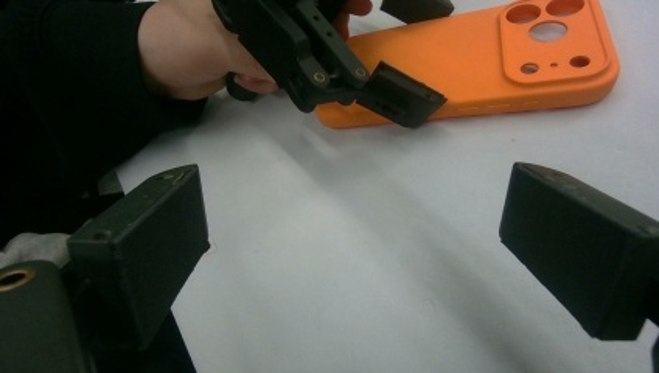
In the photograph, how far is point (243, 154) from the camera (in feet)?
0.755

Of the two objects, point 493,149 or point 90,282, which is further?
point 493,149

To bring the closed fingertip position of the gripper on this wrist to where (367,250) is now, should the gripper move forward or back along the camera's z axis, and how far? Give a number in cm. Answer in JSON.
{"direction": "forward", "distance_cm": 4.8}

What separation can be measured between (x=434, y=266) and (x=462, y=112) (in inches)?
3.17

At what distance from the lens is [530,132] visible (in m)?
0.160

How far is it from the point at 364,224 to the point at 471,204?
0.166 ft

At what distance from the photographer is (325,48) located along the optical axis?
0.153m

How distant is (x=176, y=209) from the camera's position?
79 millimetres

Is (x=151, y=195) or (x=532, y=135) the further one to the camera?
(x=532, y=135)

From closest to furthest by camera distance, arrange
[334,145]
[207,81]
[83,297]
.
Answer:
1. [83,297]
2. [334,145]
3. [207,81]

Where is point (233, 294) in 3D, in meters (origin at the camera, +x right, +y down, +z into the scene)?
(-0.050, 0.057, 0.176)

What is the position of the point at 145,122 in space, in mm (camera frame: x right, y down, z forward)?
(-134, -47, 245)

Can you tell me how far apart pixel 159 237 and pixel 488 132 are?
15.5 cm

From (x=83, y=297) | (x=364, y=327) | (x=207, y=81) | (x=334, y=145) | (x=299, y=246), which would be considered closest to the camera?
(x=83, y=297)

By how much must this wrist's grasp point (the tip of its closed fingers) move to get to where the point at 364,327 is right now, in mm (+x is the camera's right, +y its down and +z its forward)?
(6, 53, 31)

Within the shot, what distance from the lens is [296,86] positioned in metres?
0.155

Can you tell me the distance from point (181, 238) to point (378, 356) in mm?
95

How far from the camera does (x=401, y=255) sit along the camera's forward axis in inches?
6.03

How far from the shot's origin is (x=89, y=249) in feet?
0.201

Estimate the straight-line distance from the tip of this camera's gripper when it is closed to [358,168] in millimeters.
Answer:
77

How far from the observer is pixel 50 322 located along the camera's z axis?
0.165 feet

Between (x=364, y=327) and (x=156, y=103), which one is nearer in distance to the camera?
(x=364, y=327)

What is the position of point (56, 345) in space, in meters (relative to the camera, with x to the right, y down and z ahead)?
(-0.038, 0.022, 0.047)

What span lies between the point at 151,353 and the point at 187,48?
0.558 feet

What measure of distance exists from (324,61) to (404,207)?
0.079m

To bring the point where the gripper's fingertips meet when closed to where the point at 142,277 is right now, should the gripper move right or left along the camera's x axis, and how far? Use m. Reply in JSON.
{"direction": "left", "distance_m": 0.046}

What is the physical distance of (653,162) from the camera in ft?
0.439
